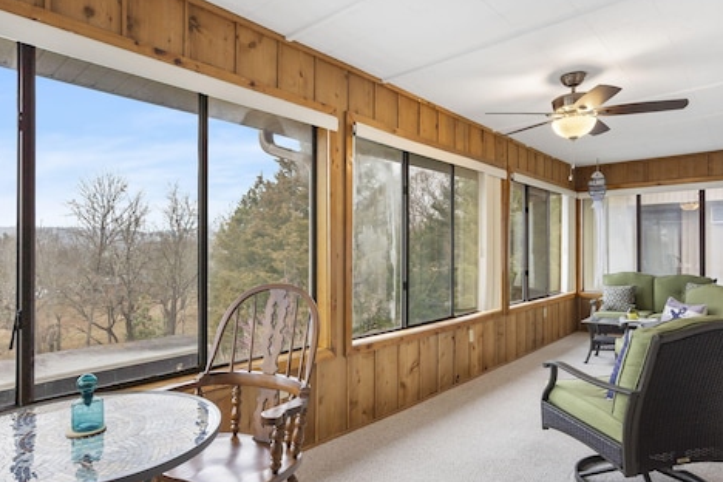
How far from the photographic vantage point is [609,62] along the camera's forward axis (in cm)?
356

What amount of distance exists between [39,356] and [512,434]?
2.93 meters

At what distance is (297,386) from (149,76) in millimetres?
1659

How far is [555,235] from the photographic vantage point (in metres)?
7.53

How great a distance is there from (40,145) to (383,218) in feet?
8.57

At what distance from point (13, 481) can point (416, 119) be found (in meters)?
3.81

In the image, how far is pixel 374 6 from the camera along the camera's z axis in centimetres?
273

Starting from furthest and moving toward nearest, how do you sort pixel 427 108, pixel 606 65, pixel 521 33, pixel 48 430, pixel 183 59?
pixel 427 108, pixel 606 65, pixel 521 33, pixel 183 59, pixel 48 430

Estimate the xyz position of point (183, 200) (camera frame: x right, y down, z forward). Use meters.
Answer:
(-0.97, -0.22, 2.62)

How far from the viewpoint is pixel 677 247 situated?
725 centimetres

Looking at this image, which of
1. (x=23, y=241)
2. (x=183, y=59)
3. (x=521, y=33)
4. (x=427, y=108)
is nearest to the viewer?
(x=23, y=241)

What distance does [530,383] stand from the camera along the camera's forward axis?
4738 mm

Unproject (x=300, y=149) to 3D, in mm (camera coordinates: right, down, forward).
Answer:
(-426, -629, 3383)

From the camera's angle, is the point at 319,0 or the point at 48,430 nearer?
the point at 48,430

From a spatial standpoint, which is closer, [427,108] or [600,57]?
[600,57]

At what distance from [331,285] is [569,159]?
17.3 ft

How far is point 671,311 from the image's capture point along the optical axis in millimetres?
5450

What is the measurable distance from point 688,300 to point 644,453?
421 centimetres

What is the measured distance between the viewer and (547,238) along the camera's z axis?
23.8 feet

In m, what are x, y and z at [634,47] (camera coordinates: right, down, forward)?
(1.74, -1.24, 3.30)

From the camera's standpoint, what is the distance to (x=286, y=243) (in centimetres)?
325

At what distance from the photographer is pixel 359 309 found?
3.83 metres

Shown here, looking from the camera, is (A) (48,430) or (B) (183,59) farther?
(B) (183,59)
